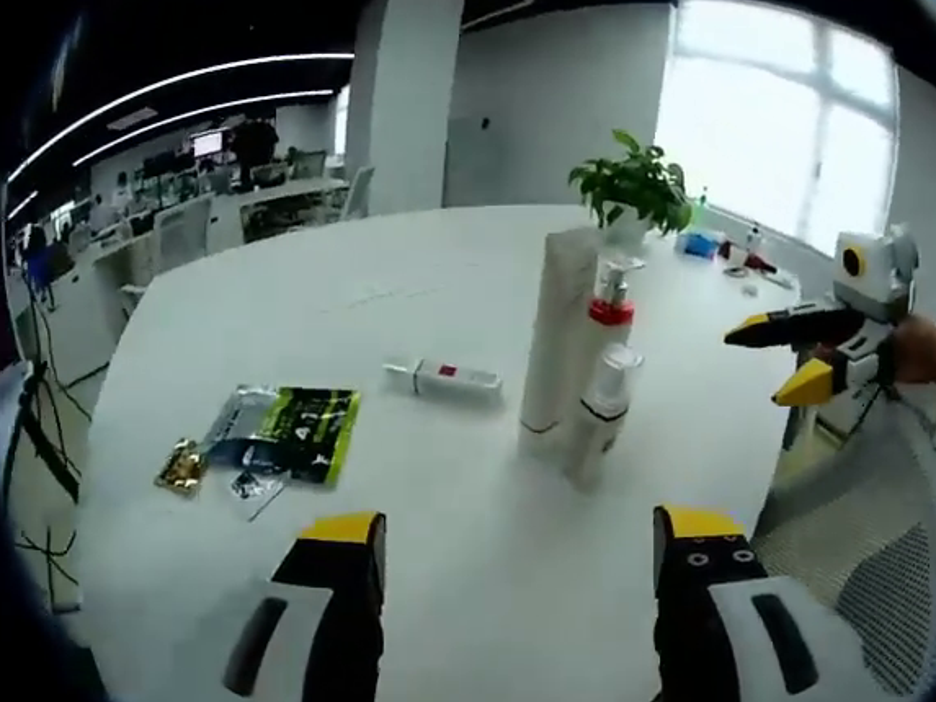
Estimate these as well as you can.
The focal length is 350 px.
Prompt: If the arm drove the camera straight at either of the small bottle at (597, 418) or the leafy potted plant at (632, 195) at the same speed, which would leave less time to stop before impact?
Response: the small bottle

Prompt: If a robot asked for the item further right, in the camera's view, chose wrongly, which did it take, the leafy potted plant at (632, 195) or the green packet at (291, 431)?
Response: the green packet

Prompt: If an ultrasonic sensor beside the lens pinged both, which echo would return first: the green packet at (291, 431) or the leafy potted plant at (632, 195)?
Response: the green packet

Prompt: If this photo were mirrored left to right, would the leafy potted plant at (632, 195) end up on the right half?
Response: no

Prompt: If the green packet at (291, 431) stays put and the small bottle at (597, 418) is nudged so they touch, which way is the small bottle at (597, 418) nudged, right or left, as the camera sees it?
Response: left

